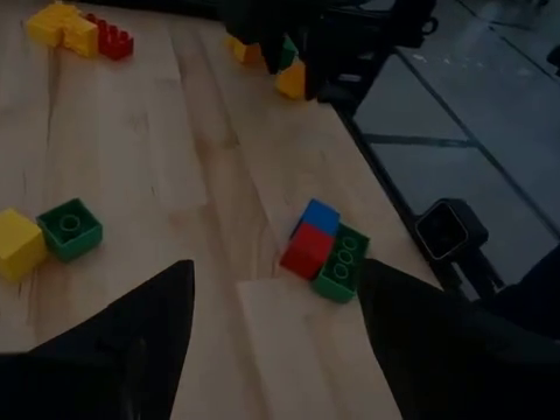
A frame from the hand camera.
If the gripper heads right from where it is now, is it moving away from the yellow cube at x=7, y=239?
A) Yes
B) No
Answer:
A
Depth check: is the yellow cube at x=7, y=239 closer to or farther from the camera than the small yellow block at x=291, y=79 is? Select closer or farther.
A) farther
B) closer
Answer:
B
The small yellow block at x=291, y=79 left or right of gripper?
A) left
B) right
Answer:
B
The gripper should back off from the red block at x=308, y=250; which way should it move sideways?
A) right
B) left
Answer:
B
On screen, must the small yellow block at x=291, y=79 move down or up to reach the yellow cube at x=7, y=239?
A) down
B) up
Answer:
A
